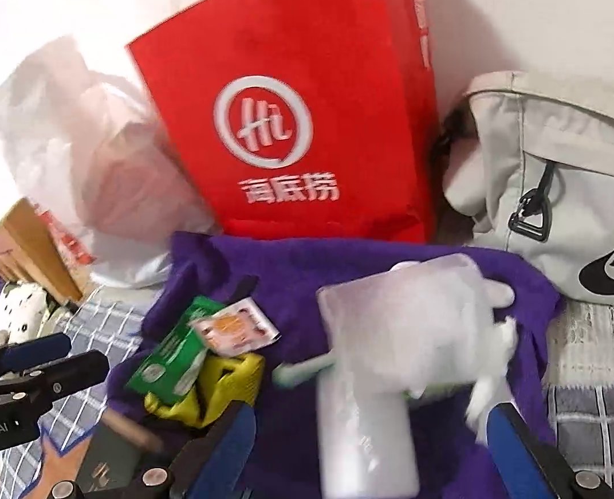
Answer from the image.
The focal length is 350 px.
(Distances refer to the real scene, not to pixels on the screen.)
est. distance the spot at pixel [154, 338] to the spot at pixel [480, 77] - 357 millimetres
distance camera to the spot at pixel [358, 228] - 309 millimetres
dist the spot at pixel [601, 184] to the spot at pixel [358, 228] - 203 millimetres
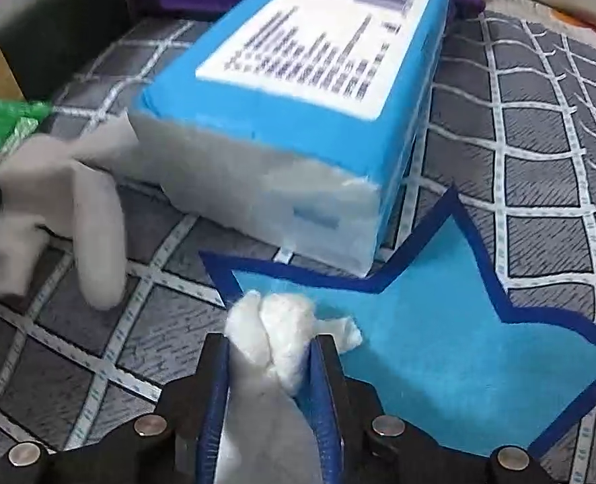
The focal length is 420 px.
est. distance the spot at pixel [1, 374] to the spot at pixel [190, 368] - 81 millimetres
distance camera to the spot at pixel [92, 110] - 208 millimetres
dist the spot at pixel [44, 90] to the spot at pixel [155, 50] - 79 millimetres
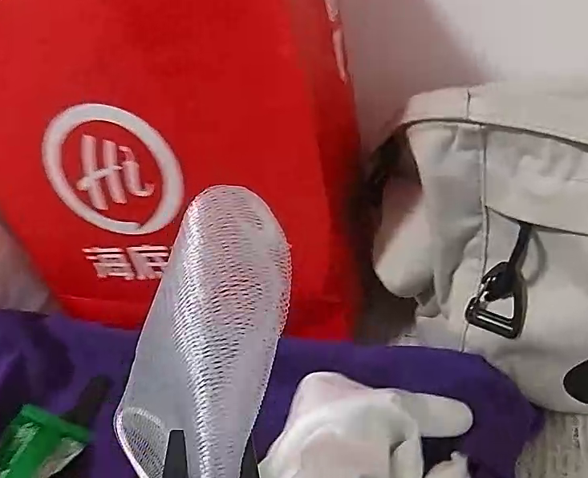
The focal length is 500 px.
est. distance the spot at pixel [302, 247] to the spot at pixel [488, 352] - 119 millimetres
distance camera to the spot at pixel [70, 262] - 315 millimetres
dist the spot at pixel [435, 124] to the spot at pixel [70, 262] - 248 millimetres
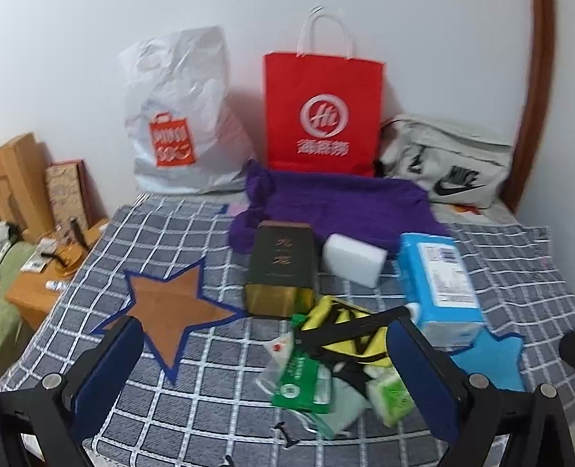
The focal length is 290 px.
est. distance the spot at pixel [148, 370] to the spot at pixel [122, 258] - 209 millimetres
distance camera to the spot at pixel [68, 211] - 716 millimetres
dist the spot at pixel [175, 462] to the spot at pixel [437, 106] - 818 millimetres
